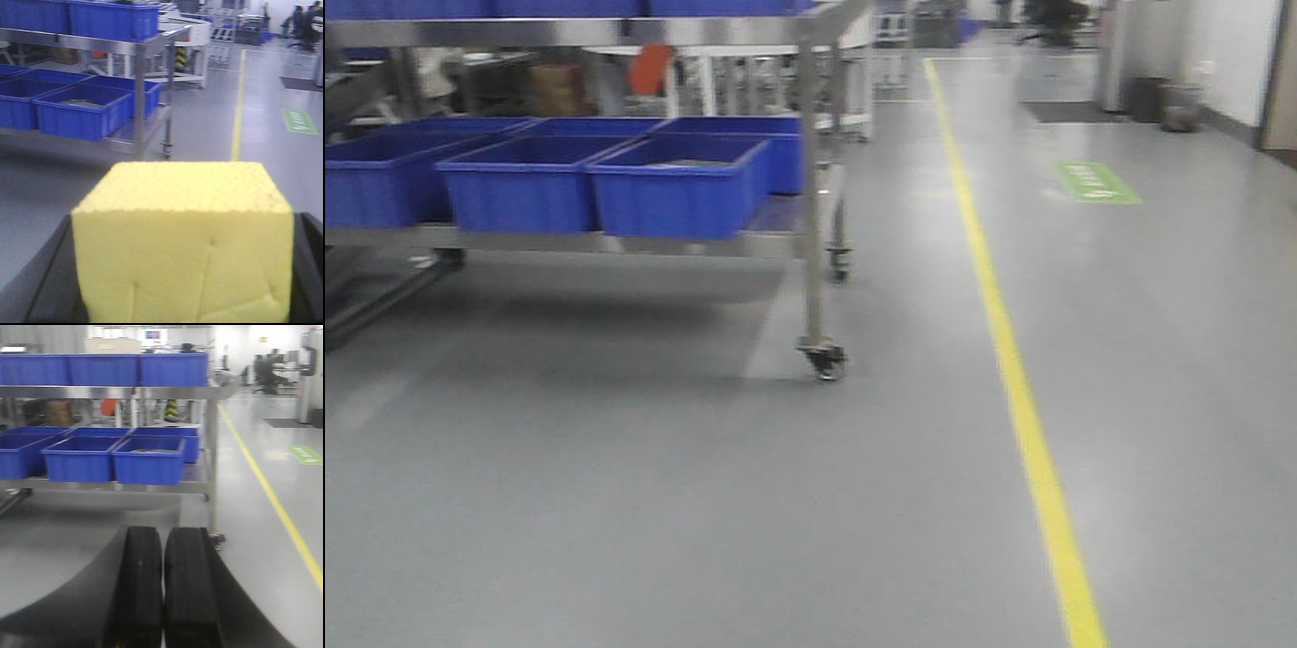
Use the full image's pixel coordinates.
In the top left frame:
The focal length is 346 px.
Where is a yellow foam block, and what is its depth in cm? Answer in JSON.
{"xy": [183, 247], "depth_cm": 7.6}
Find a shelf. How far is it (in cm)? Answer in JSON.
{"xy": [138, 84], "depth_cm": 170.2}
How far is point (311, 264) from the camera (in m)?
0.088
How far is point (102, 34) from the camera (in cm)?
143.2
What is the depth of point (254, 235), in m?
0.077
